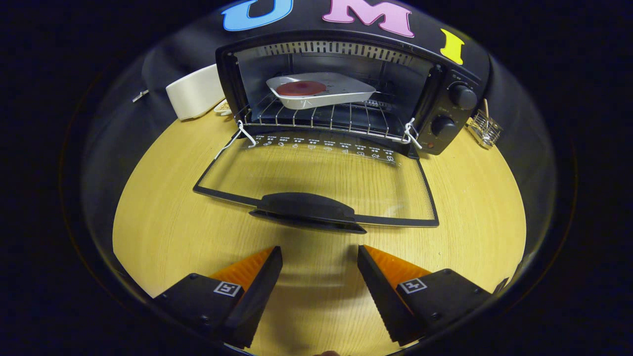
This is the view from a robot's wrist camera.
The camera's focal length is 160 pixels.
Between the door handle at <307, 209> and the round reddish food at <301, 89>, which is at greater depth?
the round reddish food
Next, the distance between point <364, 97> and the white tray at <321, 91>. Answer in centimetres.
approx. 6.4cm
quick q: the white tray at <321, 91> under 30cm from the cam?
yes
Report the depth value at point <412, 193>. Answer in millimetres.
approx. 193mm
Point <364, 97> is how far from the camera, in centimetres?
approx. 20.1cm
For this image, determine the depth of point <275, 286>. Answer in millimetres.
approx. 126mm
